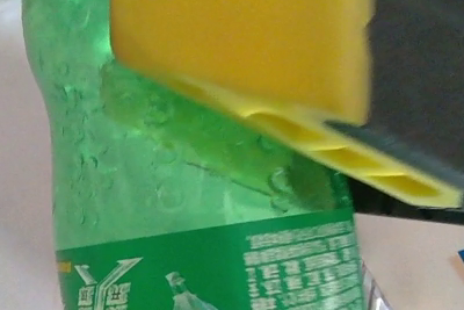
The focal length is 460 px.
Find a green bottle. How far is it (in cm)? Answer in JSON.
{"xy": [209, 262], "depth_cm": 7.0}
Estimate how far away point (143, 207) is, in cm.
7.3
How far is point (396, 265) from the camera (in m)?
0.685
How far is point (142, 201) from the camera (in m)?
0.073
